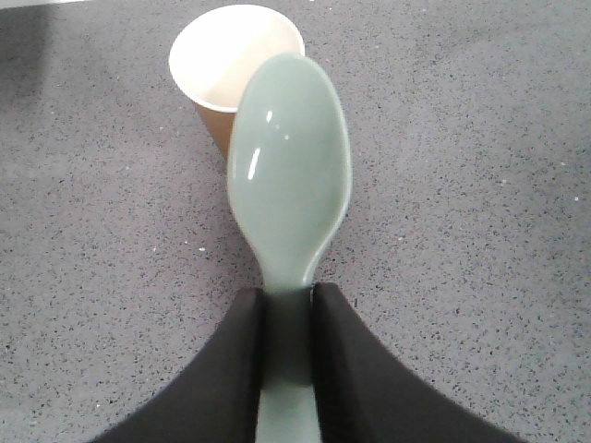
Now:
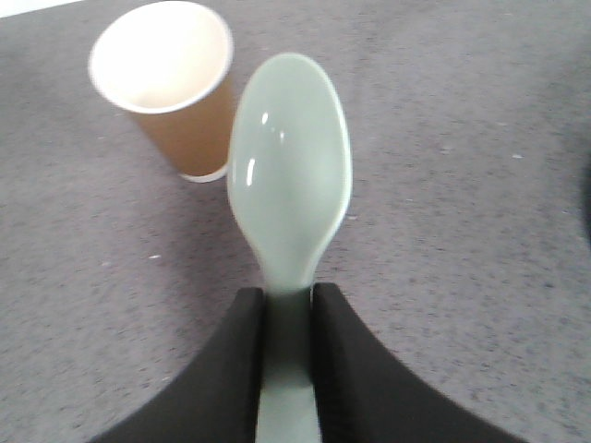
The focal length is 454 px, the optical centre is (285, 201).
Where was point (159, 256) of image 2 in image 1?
[206, 249]
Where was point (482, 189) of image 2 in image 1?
[532, 225]
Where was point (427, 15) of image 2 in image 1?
[493, 44]
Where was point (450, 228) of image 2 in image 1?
[495, 260]
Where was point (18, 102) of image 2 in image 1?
[87, 84]
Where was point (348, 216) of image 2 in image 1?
[394, 234]
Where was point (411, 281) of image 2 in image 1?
[451, 307]
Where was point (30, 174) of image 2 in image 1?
[91, 154]
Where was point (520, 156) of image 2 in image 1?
[574, 197]
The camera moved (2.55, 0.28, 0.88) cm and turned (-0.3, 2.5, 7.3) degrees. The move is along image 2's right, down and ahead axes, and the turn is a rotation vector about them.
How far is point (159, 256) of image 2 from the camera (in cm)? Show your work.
Match in image 1: (206, 249)
Lens distortion: small
With the camera's turn undone = (206, 249) rotated by (0.3, -2.5, -7.3) degrees = (192, 258)
Parallax in x = 192 − 159 = 33 px
Pixels from centre = 192 − 285 = -93 px
Depth = (focal length × move right − pixels from centre × move ahead) ÷ parallax = (454 × 2.55 − (-93) × 0.88) ÷ 33 = (1157.7 − (-81.84)) ÷ 33 = 1239.54 ÷ 33 = 37.6 cm
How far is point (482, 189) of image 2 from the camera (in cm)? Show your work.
Match in image 1: (532, 225)
Lens distortion: small
With the camera's turn undone = (532, 225) rotated by (0.3, -2.5, -7.3) degrees = (508, 192)
Parallax in x = 508 − 482 = 26 px
Pixels from centre = 508 − 285 = 223 px
Depth = (focal length × move right − pixels from centre × move ahead) ÷ parallax = (454 × 2.55 − 223 × 0.88) ÷ 26 = (1157.7 − 196.24) ÷ 26 = 961.46 ÷ 26 = 37.0 cm
